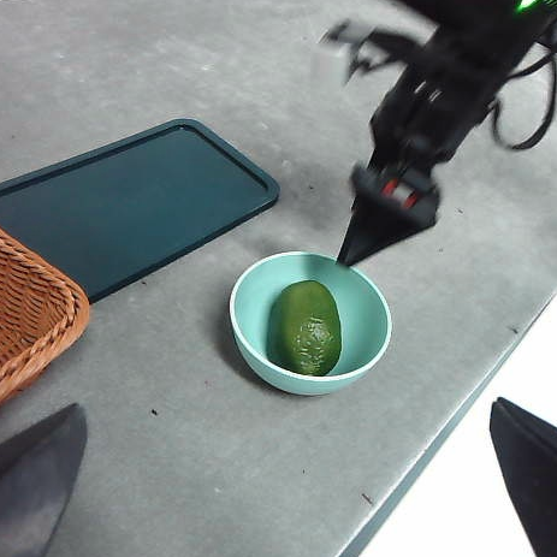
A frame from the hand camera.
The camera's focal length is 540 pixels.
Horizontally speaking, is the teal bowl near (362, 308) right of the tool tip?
Yes.
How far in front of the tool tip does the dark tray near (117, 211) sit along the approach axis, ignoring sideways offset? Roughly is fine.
16 inches in the pointing direction.
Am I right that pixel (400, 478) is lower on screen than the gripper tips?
Yes.
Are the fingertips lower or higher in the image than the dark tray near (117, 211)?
In the image, the fingertips appear lower than the dark tray near (117, 211).
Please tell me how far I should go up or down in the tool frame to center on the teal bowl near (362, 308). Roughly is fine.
Shift 4 inches down.
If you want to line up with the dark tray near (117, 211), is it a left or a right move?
My answer: left.
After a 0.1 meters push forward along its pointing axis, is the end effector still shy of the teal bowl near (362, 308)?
Yes.
